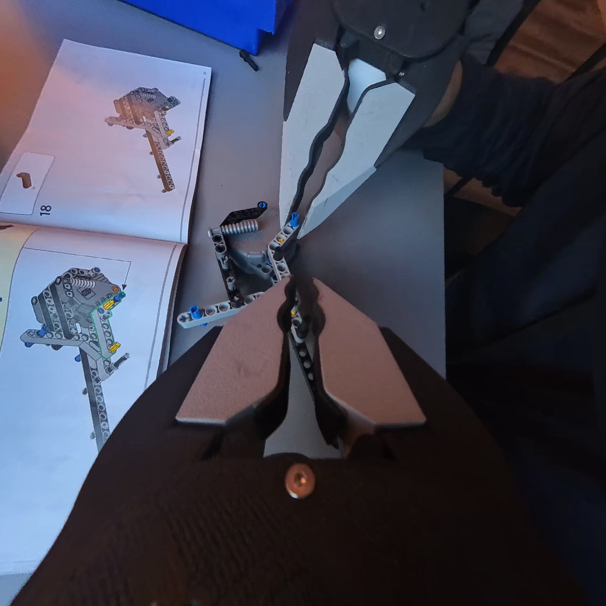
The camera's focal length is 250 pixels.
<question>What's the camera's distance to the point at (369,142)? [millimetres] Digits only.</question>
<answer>148</answer>
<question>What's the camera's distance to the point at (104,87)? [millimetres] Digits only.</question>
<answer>222</answer>
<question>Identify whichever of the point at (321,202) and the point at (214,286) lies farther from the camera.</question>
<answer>point at (214,286)</answer>
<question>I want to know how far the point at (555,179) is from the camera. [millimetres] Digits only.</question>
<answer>211</answer>
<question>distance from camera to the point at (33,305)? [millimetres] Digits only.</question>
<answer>151</answer>
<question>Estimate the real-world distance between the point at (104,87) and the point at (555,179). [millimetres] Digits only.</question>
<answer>392</answer>
